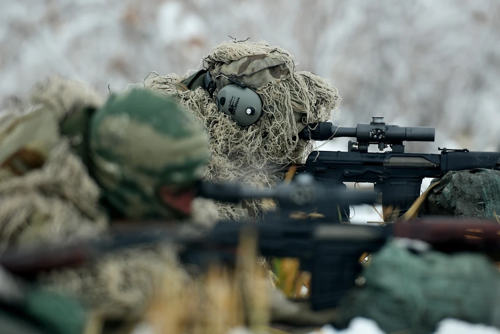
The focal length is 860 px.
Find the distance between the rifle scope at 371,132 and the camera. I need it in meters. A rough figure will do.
2.30m.

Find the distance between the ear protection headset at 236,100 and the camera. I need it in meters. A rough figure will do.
2.07m.

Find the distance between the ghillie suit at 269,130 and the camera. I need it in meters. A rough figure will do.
2.12m.

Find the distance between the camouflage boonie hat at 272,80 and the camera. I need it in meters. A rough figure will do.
2.10m.

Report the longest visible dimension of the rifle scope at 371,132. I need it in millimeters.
357mm.

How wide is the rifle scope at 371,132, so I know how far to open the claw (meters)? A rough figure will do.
0.07m.

